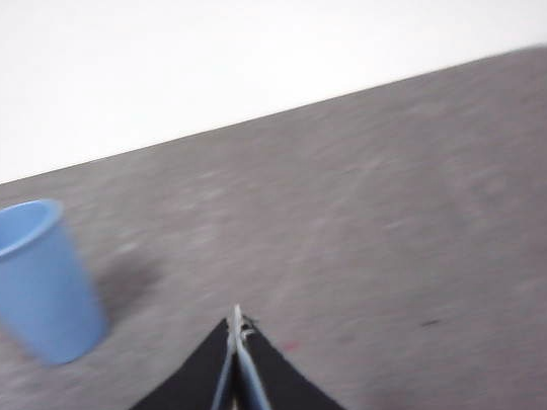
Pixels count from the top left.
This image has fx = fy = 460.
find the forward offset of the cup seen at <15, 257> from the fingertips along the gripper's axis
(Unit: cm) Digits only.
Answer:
15.2
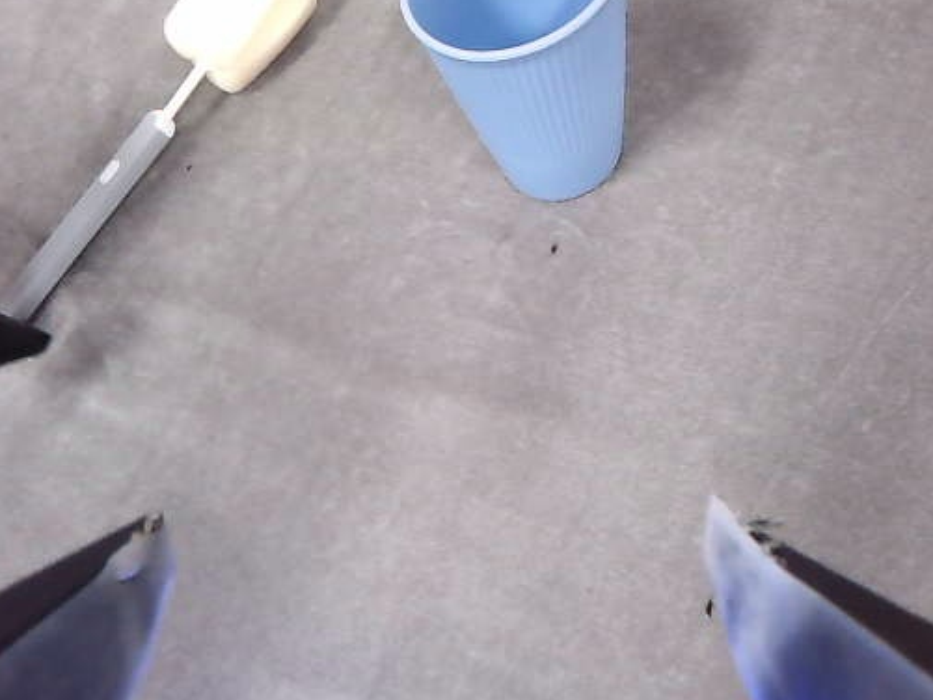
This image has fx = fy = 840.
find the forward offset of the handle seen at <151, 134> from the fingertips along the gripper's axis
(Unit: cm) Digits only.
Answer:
36.1
